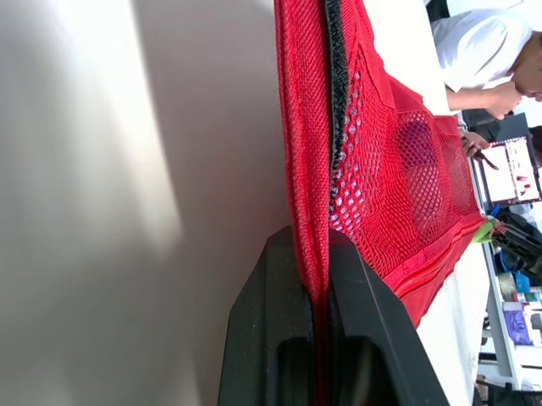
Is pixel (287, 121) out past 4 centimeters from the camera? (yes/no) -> yes
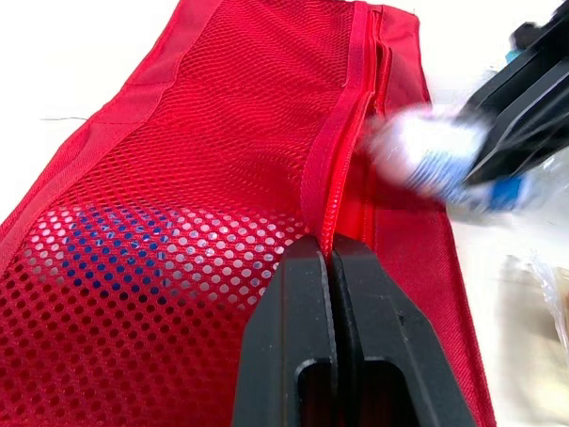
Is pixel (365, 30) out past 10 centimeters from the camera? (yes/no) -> yes
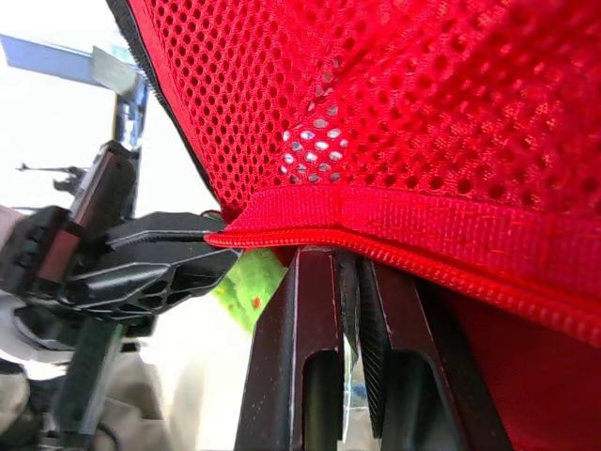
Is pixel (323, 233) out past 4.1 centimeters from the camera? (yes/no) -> yes
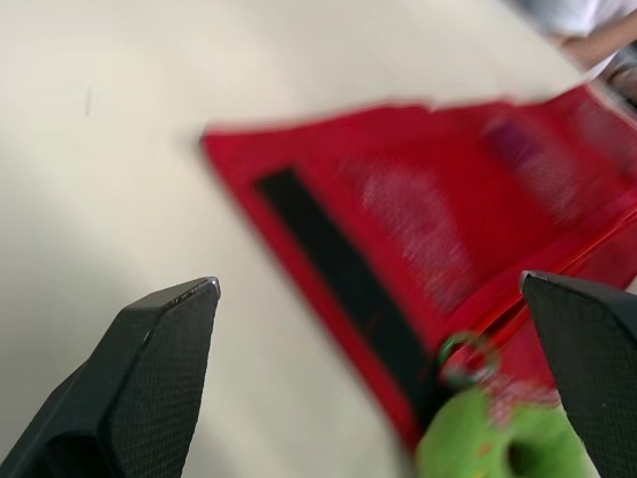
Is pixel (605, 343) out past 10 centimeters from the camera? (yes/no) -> no
